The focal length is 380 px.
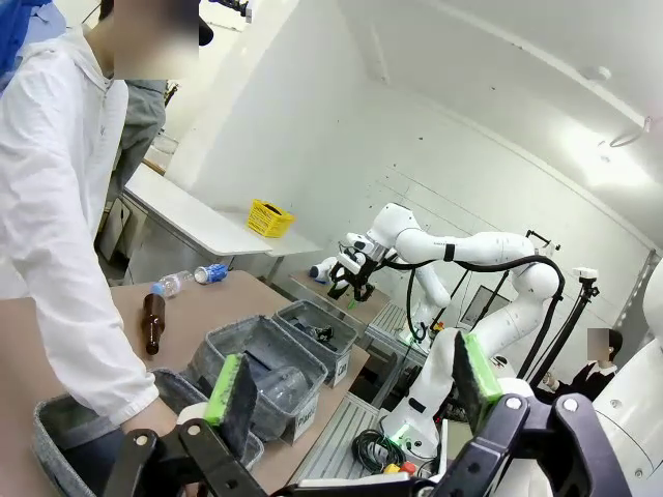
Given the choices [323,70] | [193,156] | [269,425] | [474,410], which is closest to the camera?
[474,410]

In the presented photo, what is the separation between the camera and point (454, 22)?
79.60 inches

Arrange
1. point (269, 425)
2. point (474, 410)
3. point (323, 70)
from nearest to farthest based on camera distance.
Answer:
point (474, 410) < point (269, 425) < point (323, 70)

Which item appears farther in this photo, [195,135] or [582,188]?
[582,188]

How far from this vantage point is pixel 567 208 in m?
2.804

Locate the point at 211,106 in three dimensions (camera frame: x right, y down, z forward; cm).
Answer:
(-69.6, -86.1, 198.8)

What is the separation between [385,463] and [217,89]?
6.690 feet

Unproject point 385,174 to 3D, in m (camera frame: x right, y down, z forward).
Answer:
(0.467, -0.694, 3.183)

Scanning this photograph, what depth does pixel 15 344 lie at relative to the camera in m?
0.449

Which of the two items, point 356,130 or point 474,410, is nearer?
point 474,410

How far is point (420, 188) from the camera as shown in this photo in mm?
3090

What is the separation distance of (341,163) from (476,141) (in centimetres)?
121.5

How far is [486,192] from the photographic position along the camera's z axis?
2.971 m

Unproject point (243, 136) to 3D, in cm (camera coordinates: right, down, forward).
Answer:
(-54.2, -73.0, 219.8)

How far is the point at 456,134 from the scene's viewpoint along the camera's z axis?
3028 mm

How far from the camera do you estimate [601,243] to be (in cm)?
272.8

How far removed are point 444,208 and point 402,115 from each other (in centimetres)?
91.4

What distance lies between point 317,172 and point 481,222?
1.512 m

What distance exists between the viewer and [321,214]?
11.090 feet

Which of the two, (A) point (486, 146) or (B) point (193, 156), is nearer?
(B) point (193, 156)

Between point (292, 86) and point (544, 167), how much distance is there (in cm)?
220.5

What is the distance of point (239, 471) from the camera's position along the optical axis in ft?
0.264

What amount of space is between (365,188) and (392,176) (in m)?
0.262
